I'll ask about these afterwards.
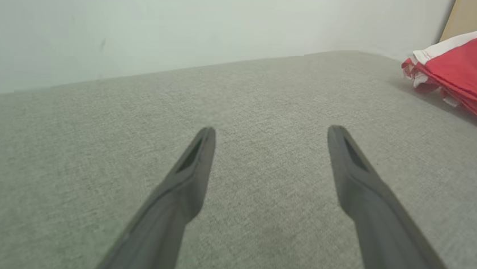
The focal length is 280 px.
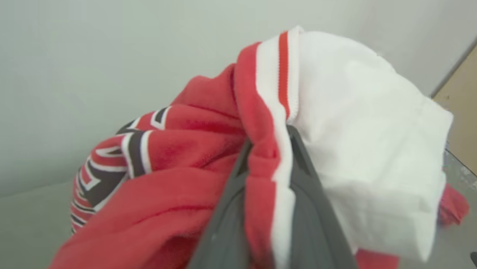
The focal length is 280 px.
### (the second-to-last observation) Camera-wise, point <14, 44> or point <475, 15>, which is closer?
Point <14, 44>

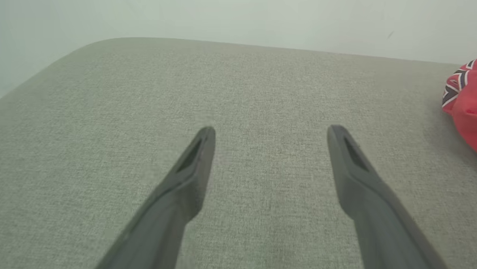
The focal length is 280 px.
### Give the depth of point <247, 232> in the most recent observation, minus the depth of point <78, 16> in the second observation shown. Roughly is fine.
-8 inches

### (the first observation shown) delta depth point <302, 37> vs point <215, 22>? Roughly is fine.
6 inches

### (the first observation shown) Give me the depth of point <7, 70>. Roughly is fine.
15 inches

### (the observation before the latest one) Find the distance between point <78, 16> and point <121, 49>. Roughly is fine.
3 inches

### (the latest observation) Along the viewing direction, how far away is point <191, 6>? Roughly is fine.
24 inches

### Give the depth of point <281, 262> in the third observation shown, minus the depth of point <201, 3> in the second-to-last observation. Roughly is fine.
-12 inches

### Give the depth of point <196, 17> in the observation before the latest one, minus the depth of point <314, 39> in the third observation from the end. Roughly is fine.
-8 inches

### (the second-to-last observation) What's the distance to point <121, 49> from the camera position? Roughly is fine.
18 inches

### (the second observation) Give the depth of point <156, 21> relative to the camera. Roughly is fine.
18 inches

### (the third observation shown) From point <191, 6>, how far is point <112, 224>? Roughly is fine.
21 inches

